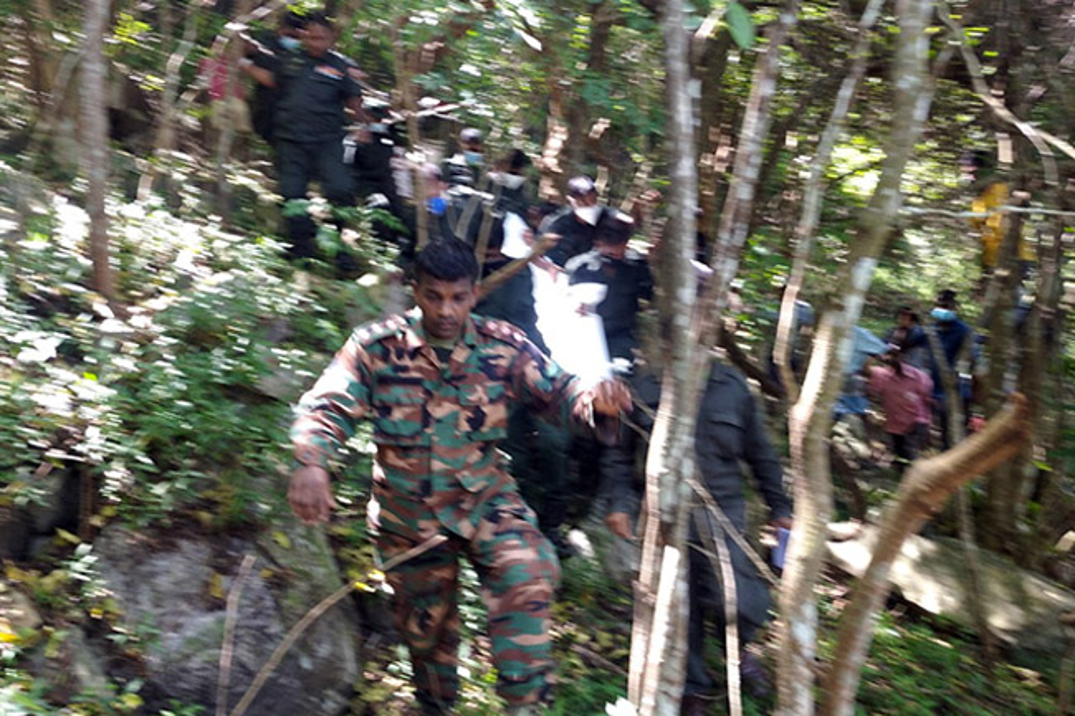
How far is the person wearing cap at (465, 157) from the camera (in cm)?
679.7
